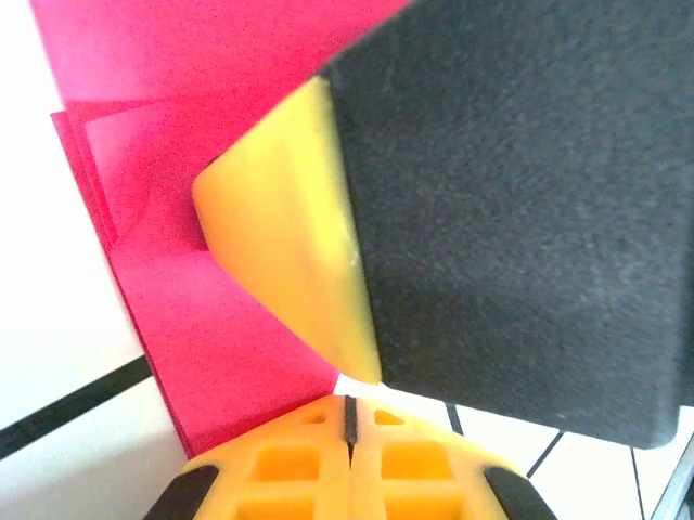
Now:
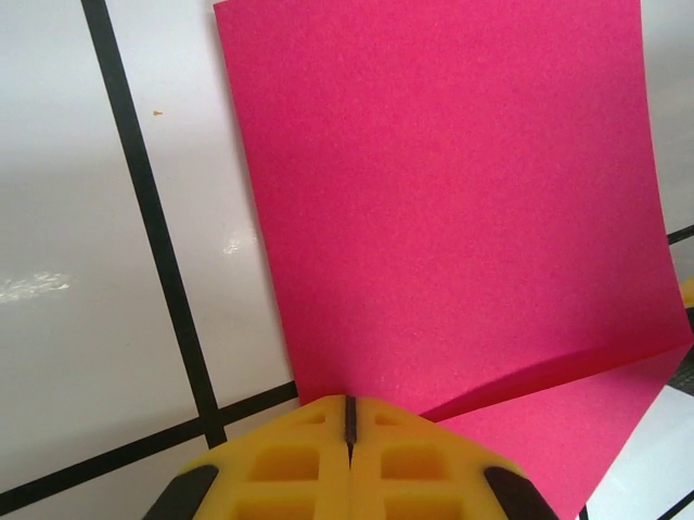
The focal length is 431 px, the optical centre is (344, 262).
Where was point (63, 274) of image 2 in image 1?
out of view
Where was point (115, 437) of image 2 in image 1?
out of view
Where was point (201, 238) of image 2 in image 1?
out of view
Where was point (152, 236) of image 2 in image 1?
out of view
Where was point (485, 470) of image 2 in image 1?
on the gripper
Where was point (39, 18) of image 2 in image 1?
out of view
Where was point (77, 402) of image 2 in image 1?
out of view
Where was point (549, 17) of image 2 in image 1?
out of view
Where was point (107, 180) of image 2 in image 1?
out of view
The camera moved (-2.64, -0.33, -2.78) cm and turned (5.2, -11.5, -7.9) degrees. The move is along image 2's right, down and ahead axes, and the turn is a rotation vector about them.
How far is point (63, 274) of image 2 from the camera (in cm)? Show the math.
Match in image 1: out of view, so can't triangulate
Depth by eye ≈ 7.8 cm
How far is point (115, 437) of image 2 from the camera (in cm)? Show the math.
Match in image 1: out of view, so can't triangulate
Depth by eye ≈ 8.2 cm
